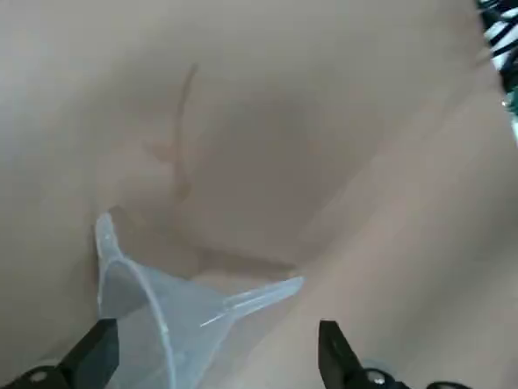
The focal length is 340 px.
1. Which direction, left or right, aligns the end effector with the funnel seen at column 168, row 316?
left
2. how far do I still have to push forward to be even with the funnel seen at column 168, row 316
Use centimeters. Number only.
5.8
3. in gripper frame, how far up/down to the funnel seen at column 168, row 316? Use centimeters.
down by 2.1
